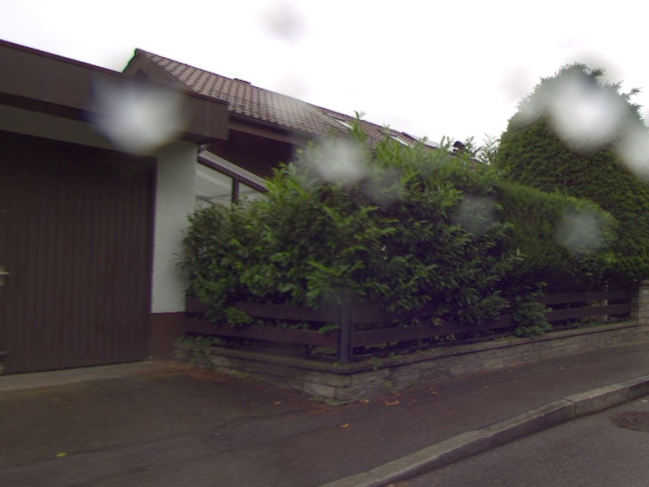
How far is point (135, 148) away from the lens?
23.3 feet

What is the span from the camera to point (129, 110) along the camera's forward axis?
639 cm

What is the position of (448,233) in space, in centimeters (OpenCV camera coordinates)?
(136, -10, 637)

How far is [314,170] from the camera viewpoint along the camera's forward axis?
6.14 metres

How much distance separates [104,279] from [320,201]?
2.66 metres

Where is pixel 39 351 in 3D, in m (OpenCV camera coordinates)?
(-2.80, 1.04, 6.41)

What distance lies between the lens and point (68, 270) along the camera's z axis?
6.62 metres

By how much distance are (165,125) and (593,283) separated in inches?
254

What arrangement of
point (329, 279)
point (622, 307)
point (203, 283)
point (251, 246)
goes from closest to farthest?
point (329, 279) < point (251, 246) < point (203, 283) < point (622, 307)

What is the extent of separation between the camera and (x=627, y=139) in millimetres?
8916

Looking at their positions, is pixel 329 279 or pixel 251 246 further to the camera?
pixel 251 246

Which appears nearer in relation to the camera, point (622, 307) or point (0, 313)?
point (0, 313)

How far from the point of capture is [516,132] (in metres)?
9.86

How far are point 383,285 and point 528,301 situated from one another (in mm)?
2613

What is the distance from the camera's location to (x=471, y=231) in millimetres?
6685

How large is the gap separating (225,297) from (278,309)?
2.52 feet

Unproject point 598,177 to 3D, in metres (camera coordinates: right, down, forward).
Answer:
(4.25, -0.99, 8.73)

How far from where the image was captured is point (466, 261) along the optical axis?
6.79 meters

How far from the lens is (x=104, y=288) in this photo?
269 inches

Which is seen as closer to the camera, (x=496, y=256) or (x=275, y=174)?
(x=275, y=174)

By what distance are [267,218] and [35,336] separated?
2.52 metres

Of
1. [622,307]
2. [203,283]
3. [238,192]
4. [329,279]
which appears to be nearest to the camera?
[329,279]

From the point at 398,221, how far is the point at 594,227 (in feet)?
11.8
